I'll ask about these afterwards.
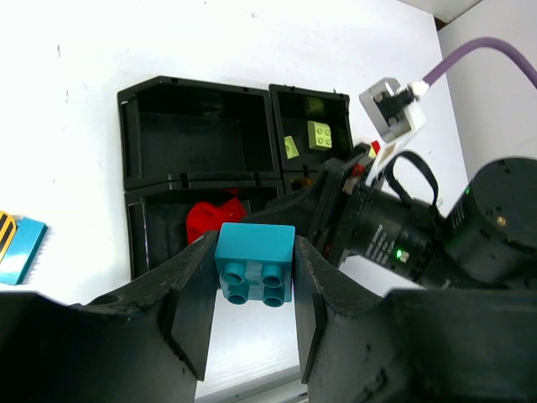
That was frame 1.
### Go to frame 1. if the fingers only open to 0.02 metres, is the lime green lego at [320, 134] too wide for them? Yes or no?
yes

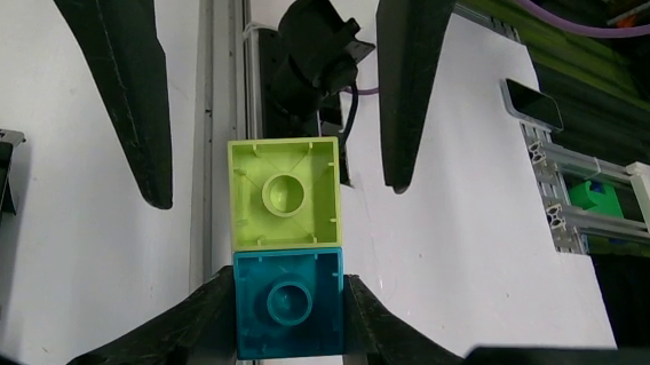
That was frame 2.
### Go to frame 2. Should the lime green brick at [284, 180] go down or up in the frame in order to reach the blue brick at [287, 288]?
down

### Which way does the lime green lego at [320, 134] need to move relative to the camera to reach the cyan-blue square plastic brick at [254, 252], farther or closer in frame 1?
closer

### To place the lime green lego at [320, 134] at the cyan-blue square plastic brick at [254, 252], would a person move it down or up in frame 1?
down

